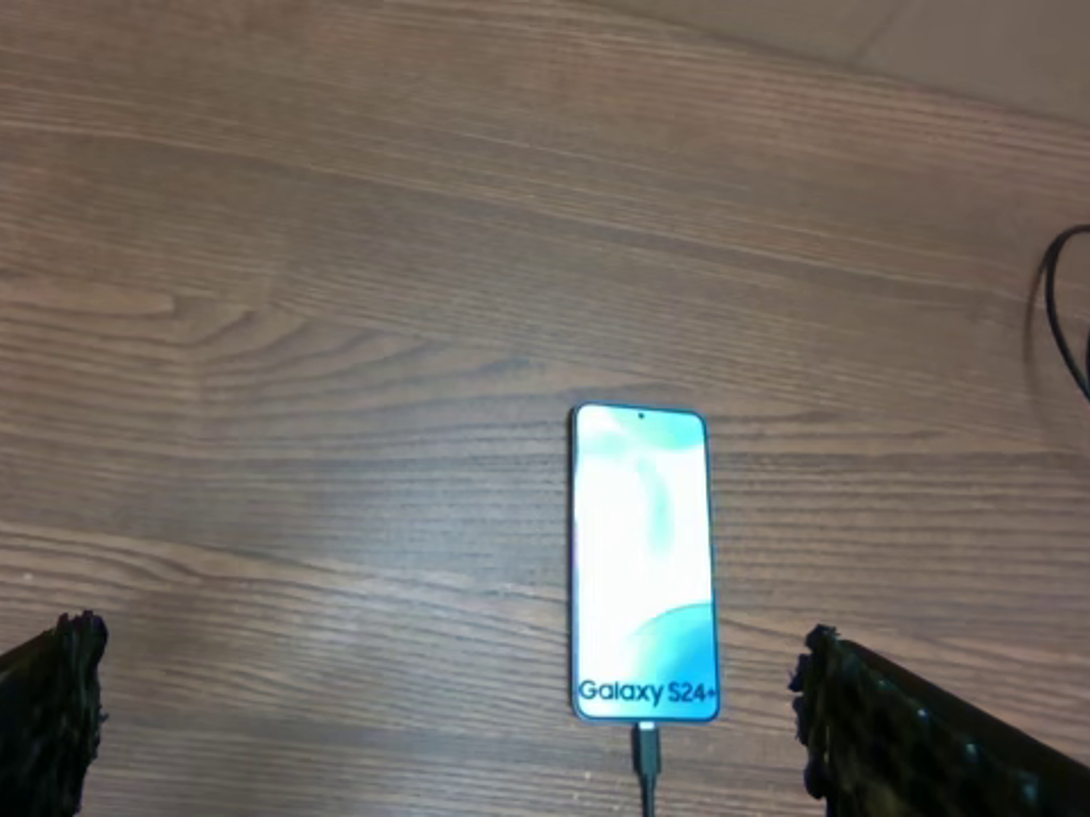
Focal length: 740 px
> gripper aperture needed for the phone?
Probably around 7.3 centimetres.
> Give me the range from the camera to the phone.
Roughly 36.7 centimetres.
